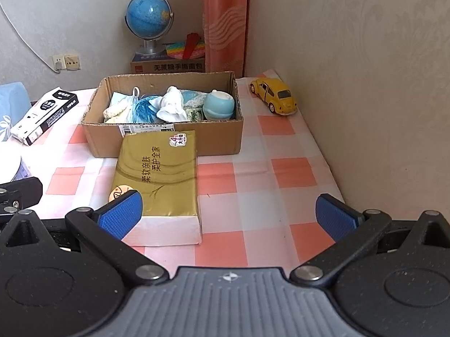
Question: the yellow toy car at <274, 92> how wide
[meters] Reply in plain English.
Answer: The span of the yellow toy car at <274, 92> from edge to edge is 0.051 m.

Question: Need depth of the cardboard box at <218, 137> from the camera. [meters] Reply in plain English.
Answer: The cardboard box at <218, 137> appears at a camera distance of 0.368 m.

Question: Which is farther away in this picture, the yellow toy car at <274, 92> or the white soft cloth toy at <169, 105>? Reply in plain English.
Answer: Between the white soft cloth toy at <169, 105> and the yellow toy car at <274, 92>, the one that lies farther from the camera is the yellow toy car.

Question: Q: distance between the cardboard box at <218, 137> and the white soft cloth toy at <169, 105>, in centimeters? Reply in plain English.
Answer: Measured in 3D, the distance from the cardboard box at <218, 137> to the white soft cloth toy at <169, 105> is 8.1 cm.

